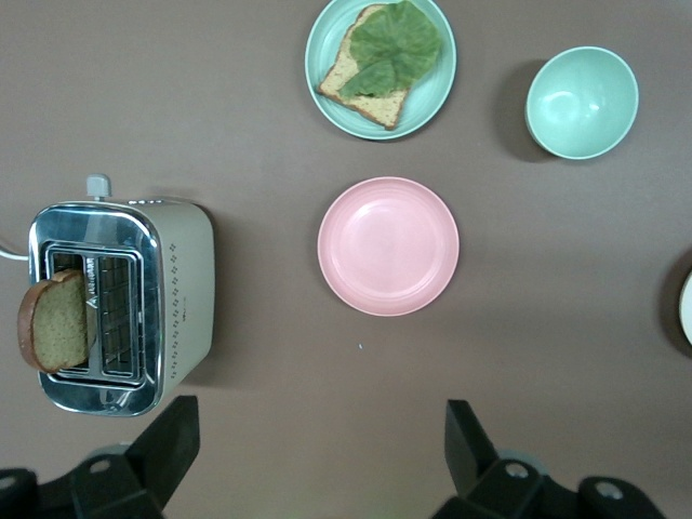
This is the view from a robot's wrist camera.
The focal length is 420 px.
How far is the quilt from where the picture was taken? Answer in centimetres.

Quilt not found.

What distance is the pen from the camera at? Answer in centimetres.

Not in the image.

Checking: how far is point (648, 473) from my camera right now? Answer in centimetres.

63.9

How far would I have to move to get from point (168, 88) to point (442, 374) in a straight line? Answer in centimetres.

58.2

